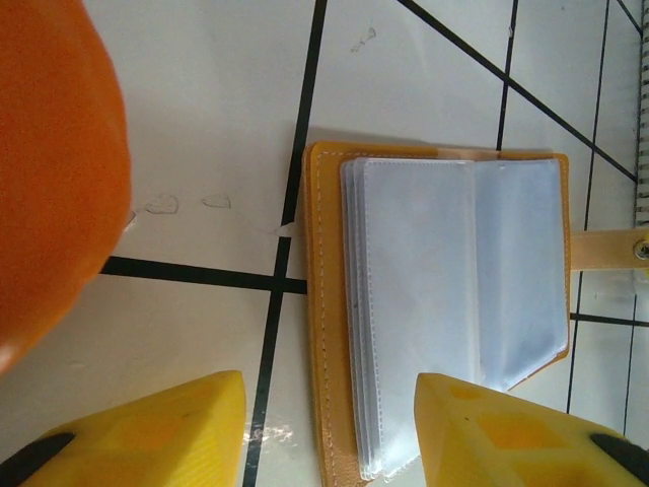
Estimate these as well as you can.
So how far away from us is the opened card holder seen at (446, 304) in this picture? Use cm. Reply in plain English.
The opened card holder seen at (446, 304) is at a depth of 13.9 centimeters.

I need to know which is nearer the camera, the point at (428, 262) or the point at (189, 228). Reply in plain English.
Of the point at (428, 262) and the point at (189, 228), the camera is closer to the point at (189, 228).

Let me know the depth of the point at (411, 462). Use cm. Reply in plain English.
The z-distance from the camera to the point at (411, 462) is 13.0 centimeters.

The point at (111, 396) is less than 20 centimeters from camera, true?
yep

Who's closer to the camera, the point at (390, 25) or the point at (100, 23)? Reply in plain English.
Of the point at (390, 25) and the point at (100, 23), the camera is closer to the point at (100, 23).

